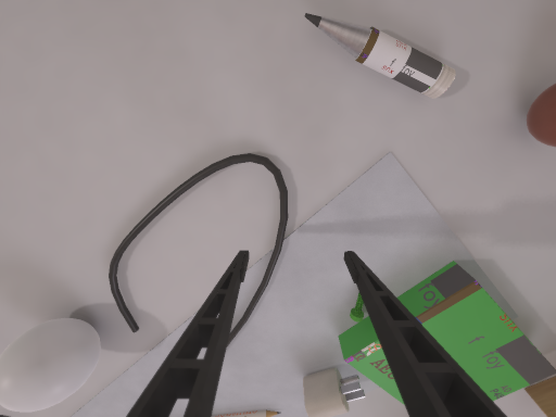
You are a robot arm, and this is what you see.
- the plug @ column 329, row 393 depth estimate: 219 mm.
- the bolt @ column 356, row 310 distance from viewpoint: 203 mm.
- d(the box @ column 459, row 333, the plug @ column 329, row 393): 127 mm.
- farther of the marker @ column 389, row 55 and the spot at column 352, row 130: The spot at column 352, row 130.
